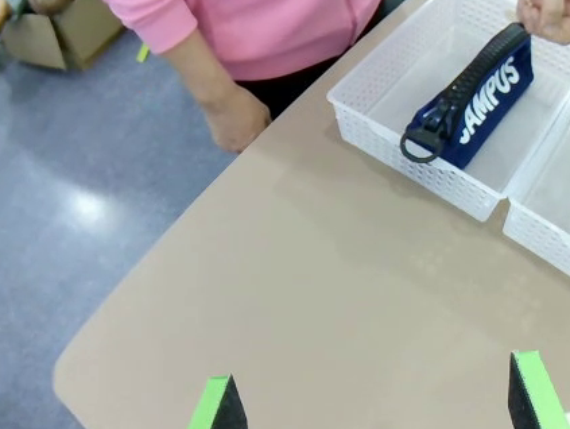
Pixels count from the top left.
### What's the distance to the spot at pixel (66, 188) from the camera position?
~70.0 inches

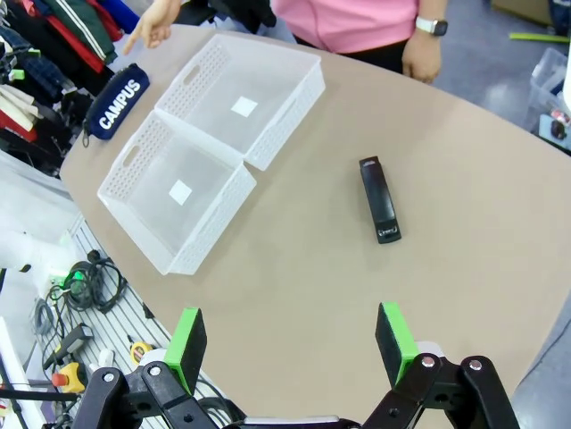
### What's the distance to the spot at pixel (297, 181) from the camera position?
~20.2 inches

